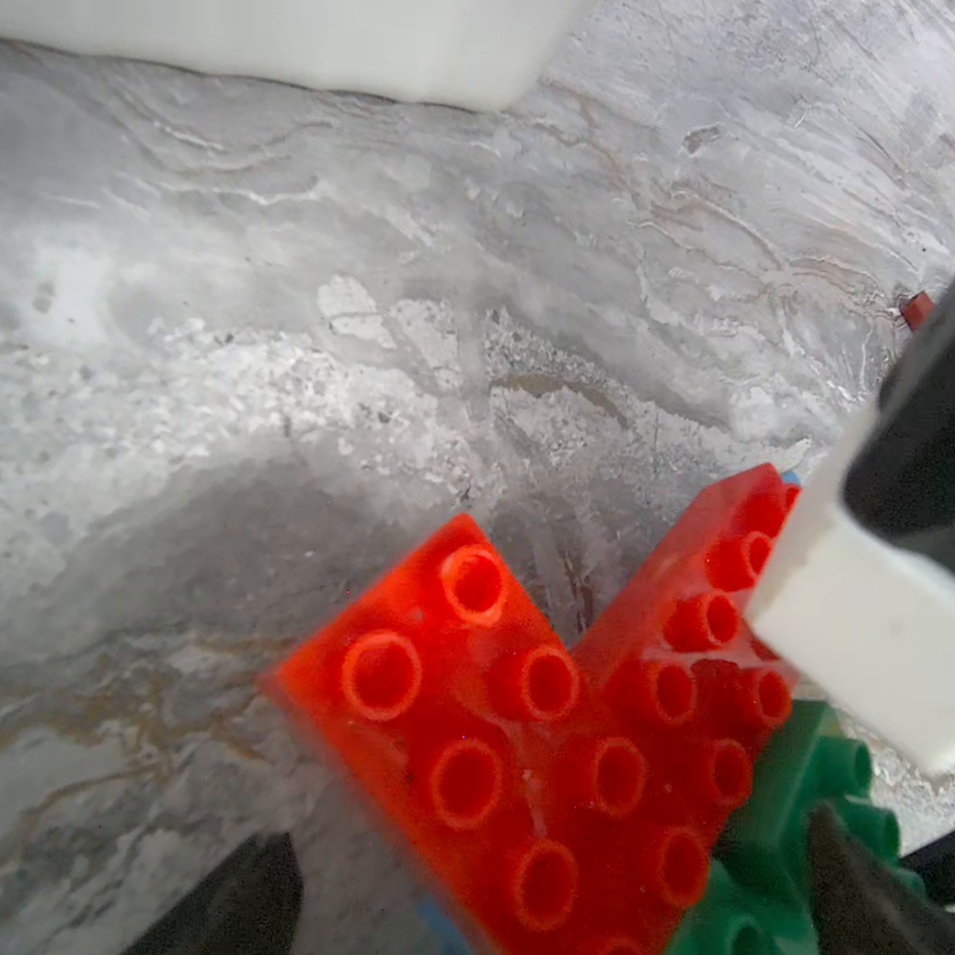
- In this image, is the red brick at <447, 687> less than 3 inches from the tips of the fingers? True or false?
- true
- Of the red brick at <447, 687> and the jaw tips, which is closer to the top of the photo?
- the red brick at <447, 687>
